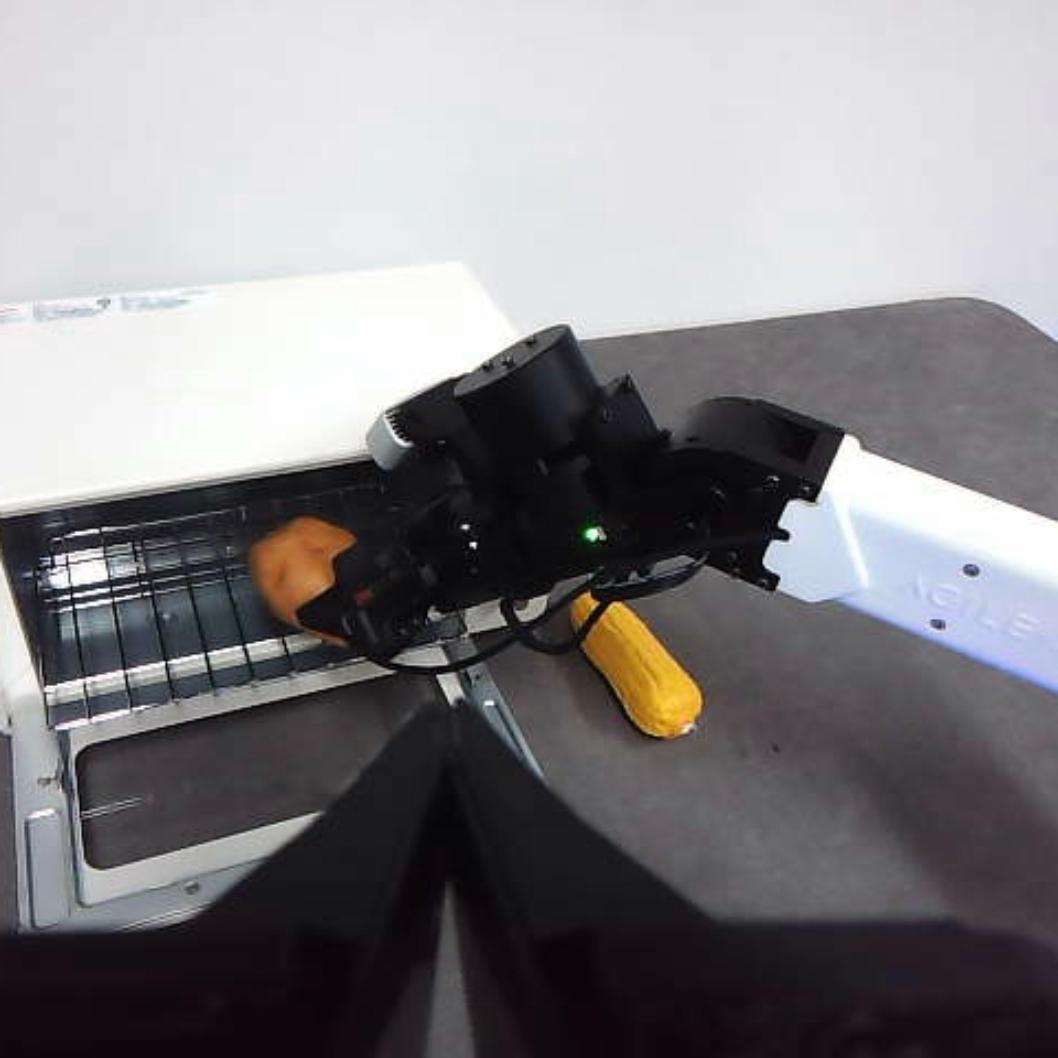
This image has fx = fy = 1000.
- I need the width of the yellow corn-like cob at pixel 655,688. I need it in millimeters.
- Somewhere near 44 mm.
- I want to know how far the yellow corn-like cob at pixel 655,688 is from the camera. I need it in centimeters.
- I'd estimate 65.2 cm.
